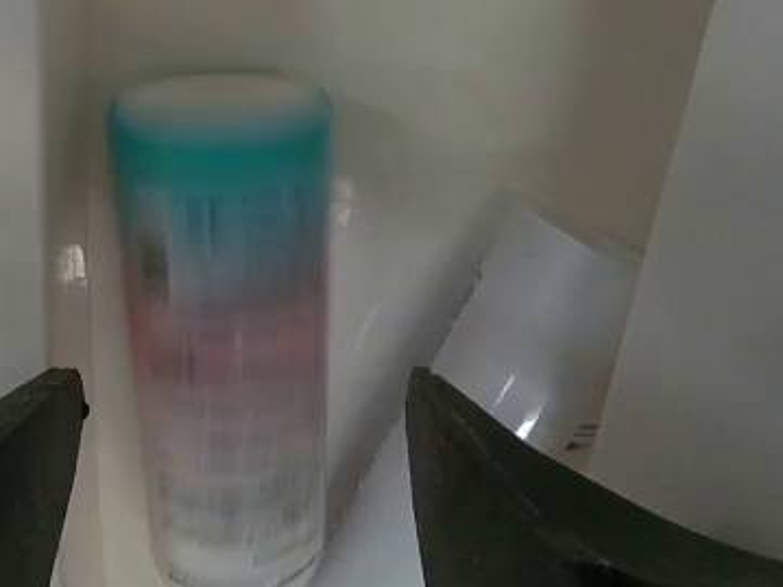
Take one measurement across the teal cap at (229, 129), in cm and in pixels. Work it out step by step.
Actual size: about 4.2 cm
Edge pixels: (110, 129), (330, 129)
Size in pixels = 330 - 110 = 220 px
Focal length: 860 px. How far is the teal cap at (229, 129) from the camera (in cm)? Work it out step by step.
Distance from the camera = focal length * actual size / size in pixels = 860 * 4.2 / 220 = 16.4 cm
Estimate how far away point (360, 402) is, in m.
0.25
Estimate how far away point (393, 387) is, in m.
0.24
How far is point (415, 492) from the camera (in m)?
0.14
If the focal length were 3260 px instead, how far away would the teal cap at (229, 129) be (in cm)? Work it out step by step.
Distance from the camera = focal length * actual size / size in pixels = 3260 * 4.2 / 220 = 62.2 cm
